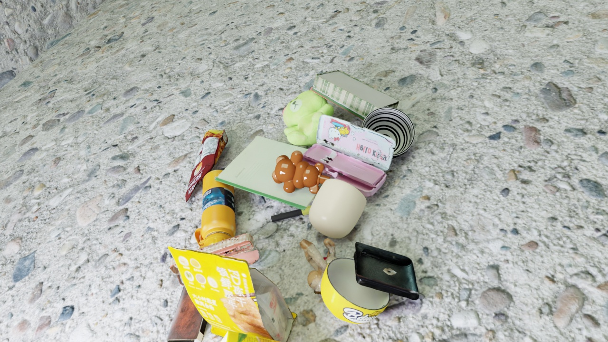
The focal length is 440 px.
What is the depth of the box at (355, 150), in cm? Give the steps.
Opposite edges: (309, 147), (384, 182)
Actual span ≈ 18.4 cm
Span in pixels = √((384 − 309)² + (182 − 147)²) = 83 px
Depth = focal length × actual span / span in pixels = 440 × 18.4 / 83 = 97.5 cm
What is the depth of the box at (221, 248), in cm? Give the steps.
Opposite edges: (172, 272), (254, 246)
Actual span ≈ 17.9 cm
Span in pixels = √((254 − 172)² + (272 − 246)²) = 86 px
Depth = focal length × actual span / span in pixels = 440 × 17.9 / 86 = 91.6 cm
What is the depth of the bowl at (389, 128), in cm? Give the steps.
Opposite edges: (370, 112), (408, 150)
Actual span ≈ 12.3 cm
Span in pixels = √((408 − 370)² + (150 − 112)²) = 54 px
Depth = focal length × actual span / span in pixels = 440 × 12.3 / 54 = 100.2 cm
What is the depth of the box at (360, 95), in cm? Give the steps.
Opposite edges: (312, 88), (398, 103)
Actual span ≈ 22.2 cm
Span in pixels = √((398 − 312)² + (103 − 88)²) = 87 px
Depth = focal length × actual span / span in pixels = 440 × 22.2 / 87 = 112.3 cm
